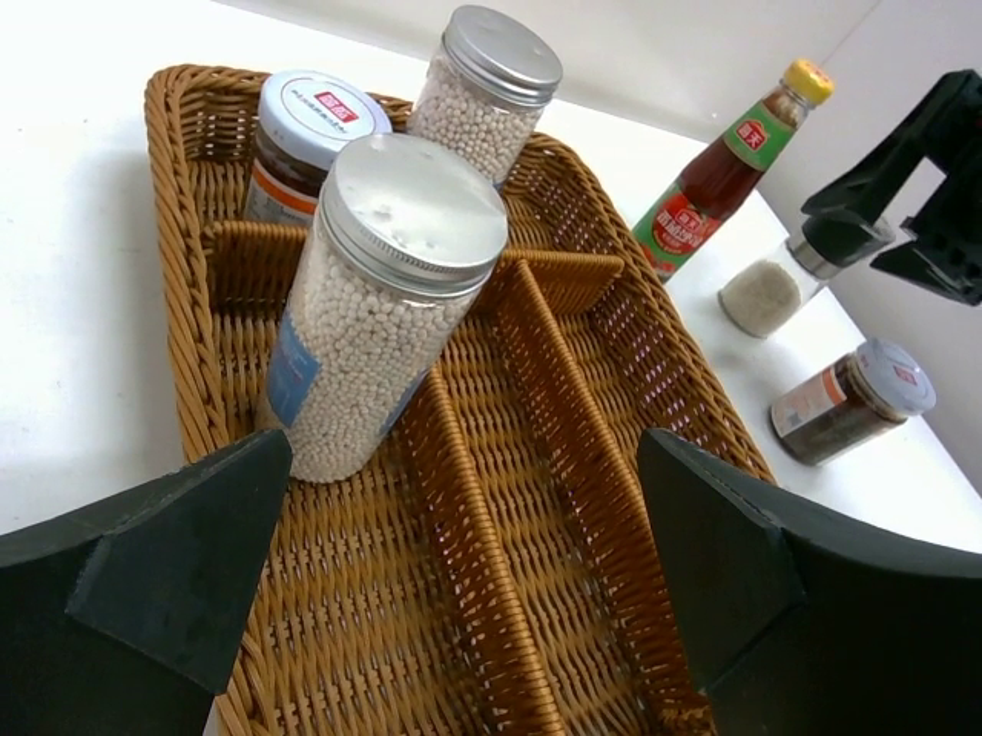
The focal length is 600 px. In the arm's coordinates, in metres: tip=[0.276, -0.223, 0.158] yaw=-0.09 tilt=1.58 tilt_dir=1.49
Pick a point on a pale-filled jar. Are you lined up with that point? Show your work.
Pale-filled jar: pixel (385, 299)
Where the gripper would land if lowered straight down: (320, 609)
Gap right in the image: about -0.023 m (measured in the arm's xy plane; from this camera angle, the point appears right of the landing spot)
Gap up in the image: about 0.049 m
Image right, in the arm's axes = (cos(yaw), sin(yaw)) = (cos(-0.09), sin(-0.09)) = (0.996, -0.090)
Image up, in the arm's axes = (-sin(yaw), cos(yaw)) = (0.090, 0.996)
Move = gap right * image right + gap up * image up = -0.023 * (0.996, -0.090) + 0.049 * (0.090, 0.996) = (-0.018, 0.051) m
Target = tip + move = (0.276, -0.223) + (-0.018, 0.051) = (0.258, -0.172) m
Length of the move = sqrt((-0.018)^2 + 0.051^2) = 0.054 m
Lined up (within 0.02 m)? 0.054 >= 0.02, so no
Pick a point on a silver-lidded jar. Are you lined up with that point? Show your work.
Silver-lidded jar: pixel (479, 91)
Where the gripper would land if lowered straight down: (320, 609)
Gap right in the image: about 0.002 m
Gap up in the image: about 0.186 m
Image right, in the arm's axes = (cos(yaw), sin(yaw)) = (cos(-0.09), sin(-0.09)) = (0.996, -0.090)
Image up, in the arm's axes = (-sin(yaw), cos(yaw)) = (0.090, 0.996)
Move = gap right * image right + gap up * image up = 0.002 * (0.996, -0.090) + 0.186 * (0.090, 0.996) = (0.019, 0.185) m
Target = tip + move = (0.276, -0.223) + (0.019, 0.185) = (0.295, -0.038) m
Length of the move = sqrt(0.019^2 + 0.185^2) = 0.186 m
Lined up (within 0.02 m)? 0.186 >= 0.02, so no
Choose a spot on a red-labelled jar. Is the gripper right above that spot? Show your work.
Red-labelled jar: pixel (310, 137)
Where the gripper would land if lowered straight down: (320, 609)
Gap right in the image: about -0.059 m
Gap up in the image: about 0.165 m
Image right, in the arm's axes = (cos(yaw), sin(yaw)) = (cos(-0.09), sin(-0.09)) = (0.996, -0.090)
Image up, in the arm's axes = (-sin(yaw), cos(yaw)) = (0.090, 0.996)
Move = gap right * image right + gap up * image up = -0.059 * (0.996, -0.090) + 0.165 * (0.090, 0.996) = (-0.044, 0.170) m
Target = tip + move = (0.276, -0.223) + (-0.044, 0.170) = (0.232, -0.053) m
Length of the move = sqrt((-0.044)^2 + 0.170^2) = 0.176 m
Lined up (within 0.02 m)? 0.176 >= 0.02, so no
